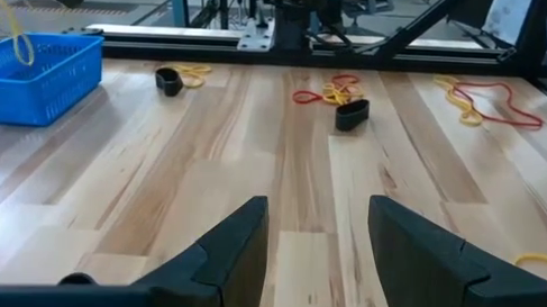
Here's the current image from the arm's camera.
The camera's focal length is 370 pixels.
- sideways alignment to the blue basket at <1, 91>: Left 29.2 cm
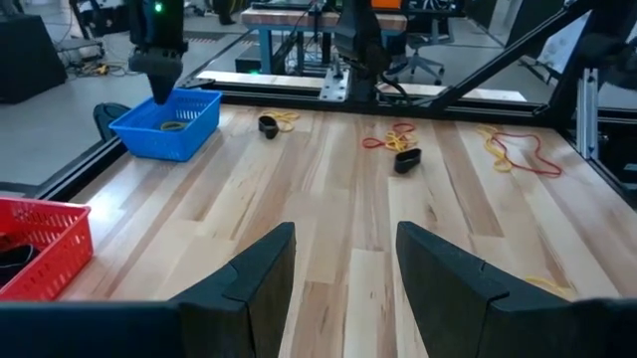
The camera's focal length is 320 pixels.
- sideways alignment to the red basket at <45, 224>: Left 29.6 cm
